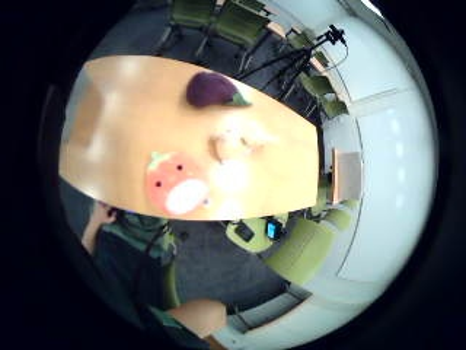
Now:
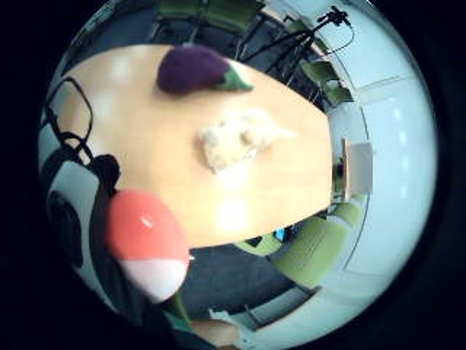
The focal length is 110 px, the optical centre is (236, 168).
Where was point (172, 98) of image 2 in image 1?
[194, 108]
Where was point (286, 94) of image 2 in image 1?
[279, 110]
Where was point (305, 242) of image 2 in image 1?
[294, 242]
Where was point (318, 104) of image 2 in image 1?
[315, 115]
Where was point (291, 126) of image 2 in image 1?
[281, 134]
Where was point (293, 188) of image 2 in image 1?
[280, 183]
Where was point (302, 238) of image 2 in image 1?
[291, 238]
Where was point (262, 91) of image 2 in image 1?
[260, 107]
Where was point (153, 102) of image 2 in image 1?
[180, 110]
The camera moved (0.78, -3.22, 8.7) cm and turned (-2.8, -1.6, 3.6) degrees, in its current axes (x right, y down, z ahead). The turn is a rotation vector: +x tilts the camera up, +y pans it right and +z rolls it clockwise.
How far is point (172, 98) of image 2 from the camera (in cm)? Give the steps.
In image 1: (194, 108)
Lens distortion: too large to triangulate
Estimated depth: about 16.9 cm
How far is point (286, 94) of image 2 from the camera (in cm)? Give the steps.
In image 1: (279, 110)
Lens distortion: too large to triangulate
Estimated depth: about 30.2 cm
